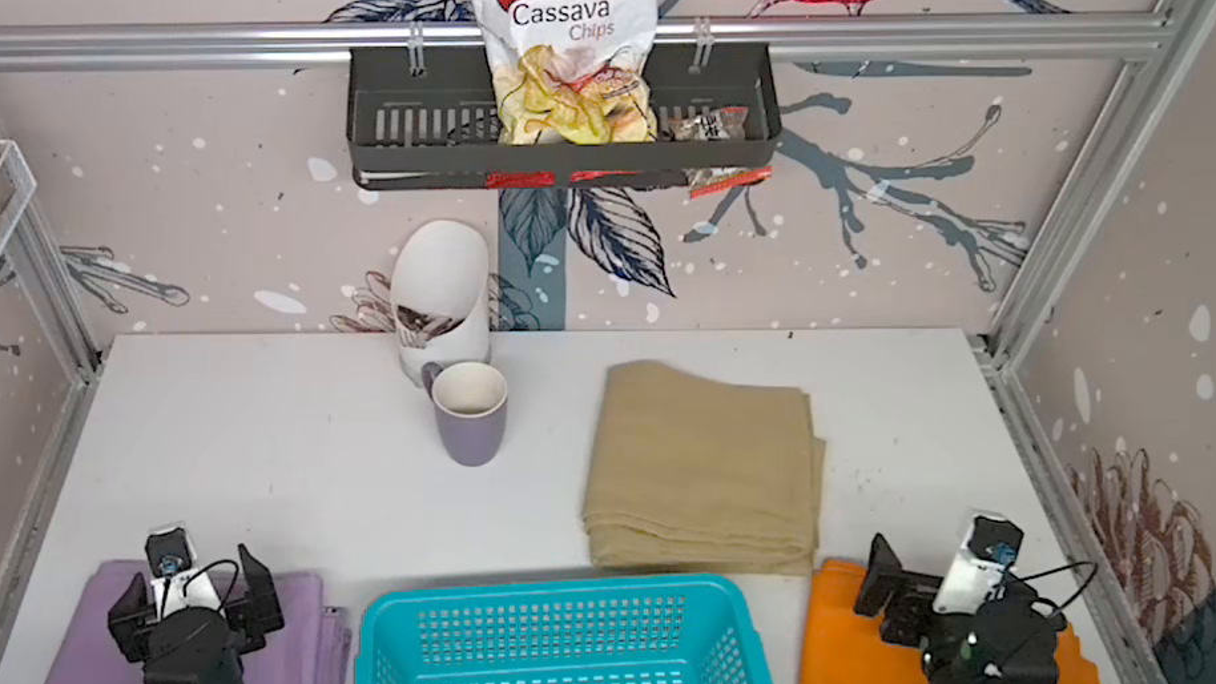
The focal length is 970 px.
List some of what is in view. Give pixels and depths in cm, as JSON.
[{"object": "folded purple long pants", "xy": [301, 682], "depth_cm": 91.5}, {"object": "folded beige long pants", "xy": [688, 473], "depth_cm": 108.1}, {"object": "white ceramic mug", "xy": [439, 281], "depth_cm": 115.4}, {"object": "purple ceramic cup", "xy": [470, 397], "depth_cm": 111.1}]
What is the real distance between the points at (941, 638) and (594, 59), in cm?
58.4
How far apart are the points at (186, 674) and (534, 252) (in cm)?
69.7
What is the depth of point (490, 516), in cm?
107.1
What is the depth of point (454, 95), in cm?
96.7
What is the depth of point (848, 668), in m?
0.922
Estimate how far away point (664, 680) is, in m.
0.948
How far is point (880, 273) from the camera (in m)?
1.225
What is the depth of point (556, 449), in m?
1.122
